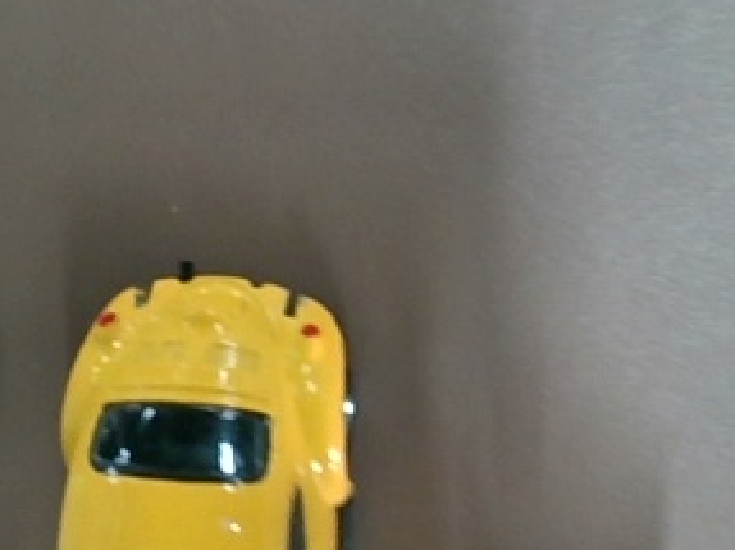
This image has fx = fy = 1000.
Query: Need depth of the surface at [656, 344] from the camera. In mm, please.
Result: 165mm.
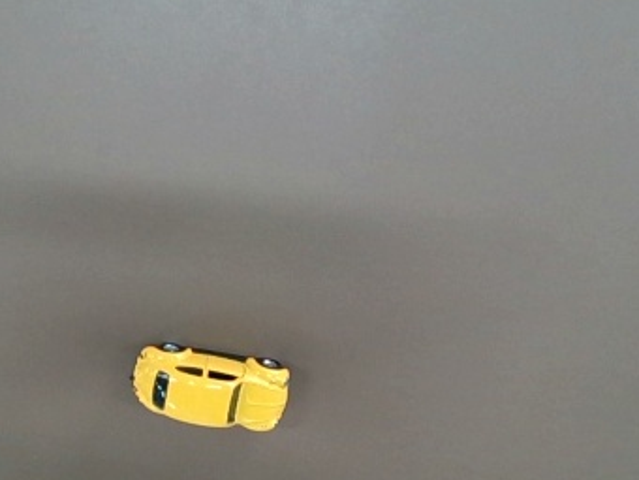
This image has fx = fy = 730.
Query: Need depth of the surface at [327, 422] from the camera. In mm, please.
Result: 526mm.
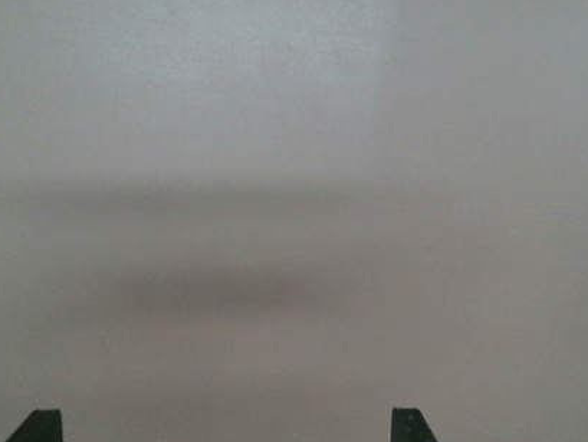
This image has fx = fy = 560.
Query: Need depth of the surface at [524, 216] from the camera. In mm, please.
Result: 573mm.
